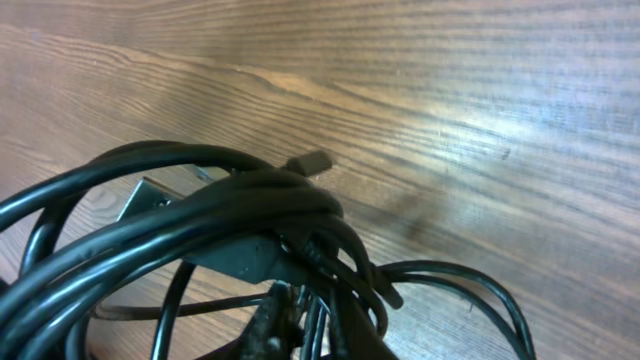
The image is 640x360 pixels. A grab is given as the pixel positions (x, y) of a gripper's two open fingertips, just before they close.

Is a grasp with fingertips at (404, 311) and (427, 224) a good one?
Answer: Yes

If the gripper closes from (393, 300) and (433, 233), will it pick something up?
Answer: Yes

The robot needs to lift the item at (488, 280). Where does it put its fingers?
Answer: [[433, 319], [450, 224]]

